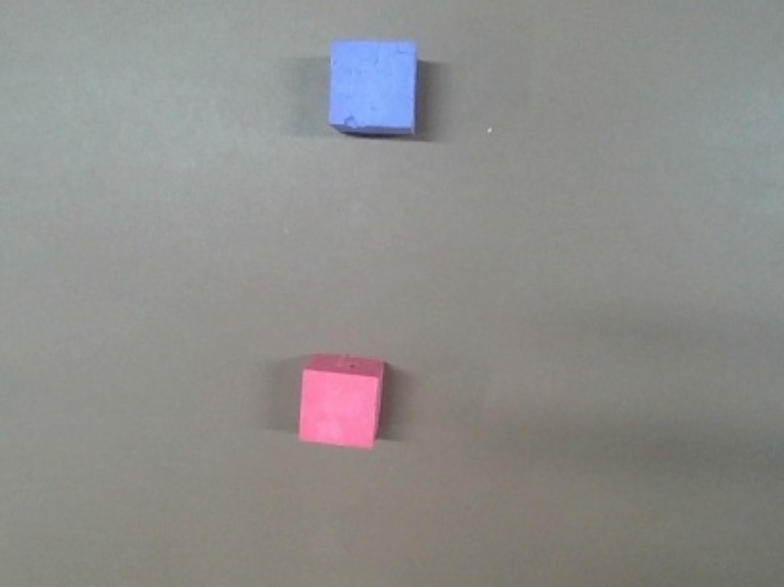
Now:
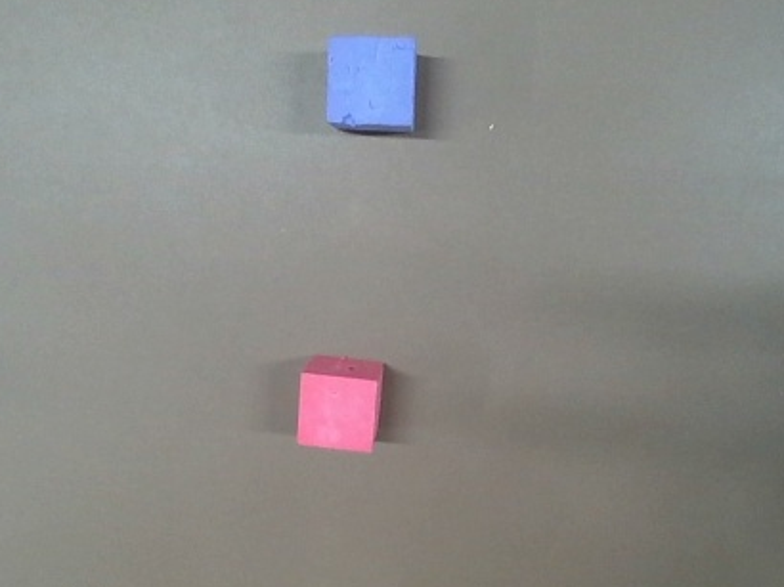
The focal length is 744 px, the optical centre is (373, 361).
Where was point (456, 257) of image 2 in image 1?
[455, 257]
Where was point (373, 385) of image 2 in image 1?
[374, 382]
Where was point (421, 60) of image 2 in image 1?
[422, 64]
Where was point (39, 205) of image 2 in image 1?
[45, 206]
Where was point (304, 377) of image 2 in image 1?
[307, 374]
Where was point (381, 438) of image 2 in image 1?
[382, 435]
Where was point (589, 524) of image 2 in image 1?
[587, 522]
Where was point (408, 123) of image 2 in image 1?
[408, 126]
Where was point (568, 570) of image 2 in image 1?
[567, 567]
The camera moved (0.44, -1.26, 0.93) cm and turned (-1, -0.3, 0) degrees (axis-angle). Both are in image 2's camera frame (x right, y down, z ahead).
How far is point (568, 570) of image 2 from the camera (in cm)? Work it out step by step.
Same point in image 1: (567, 567)
Lens distortion: small
With the camera's turn undone = (567, 567) rotated by (1, 0.3, 0) degrees = (570, 553)
Disparity in y = 553 - 570 = -17 px
Pixels from centre = 553 - 361 = 192 px
Depth = (focal length * move down - pixels from centre * move ahead) / disparity = (744 * (-1.26) - 192 * 0.93) / (-17) = (-937.44 - 178.56) / (-17) = -1116 / (-17) = 65.6 cm
